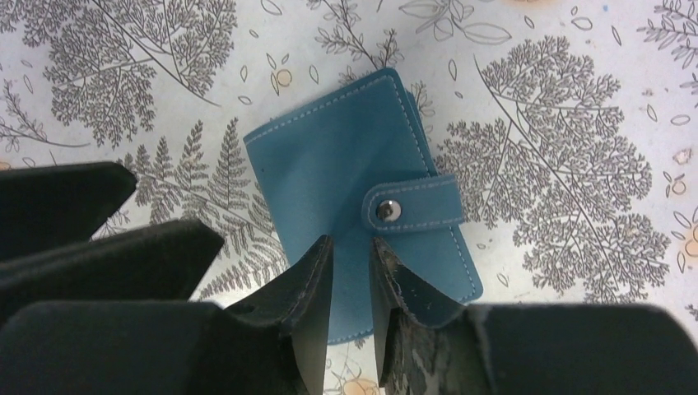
The flower-patterned table covering closer than 0.057 meters to the fingertips?
A) Yes B) No
B) No

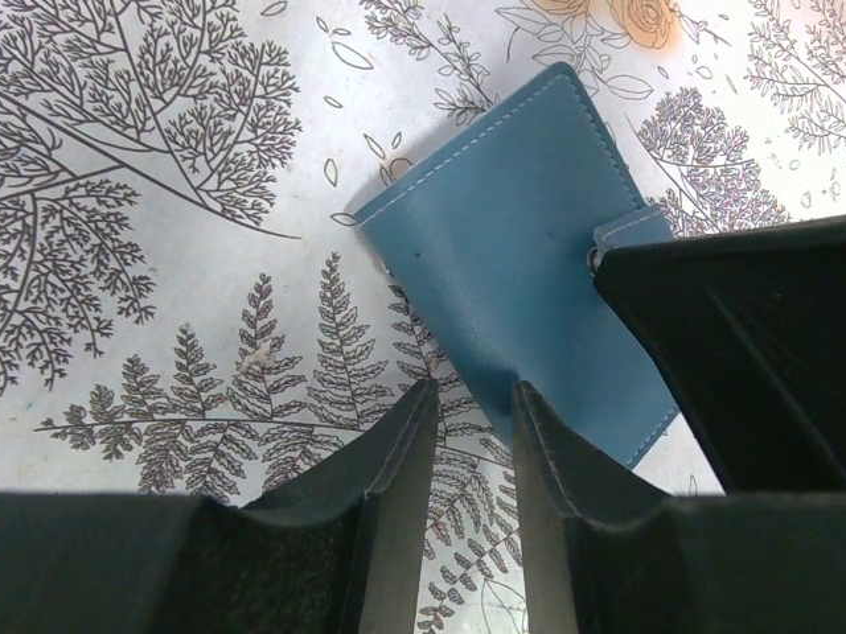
The flower-patterned table covering closer than 0.2 meters to the fingertips?
A) Yes B) No
A) Yes

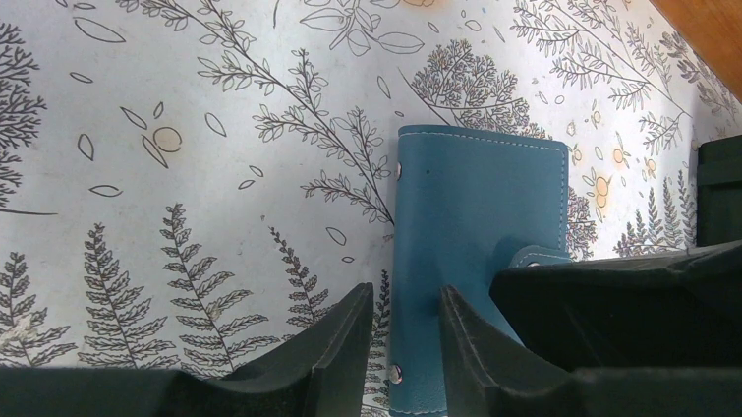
The flower-patterned table covering closer than 0.038 meters to the fingertips?
A) Yes B) No
B) No

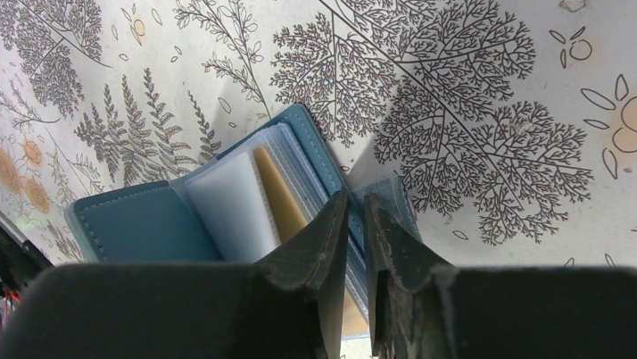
The flower-patterned table covering closer than 0.1 meters to the fingertips?
A) No B) Yes
B) Yes

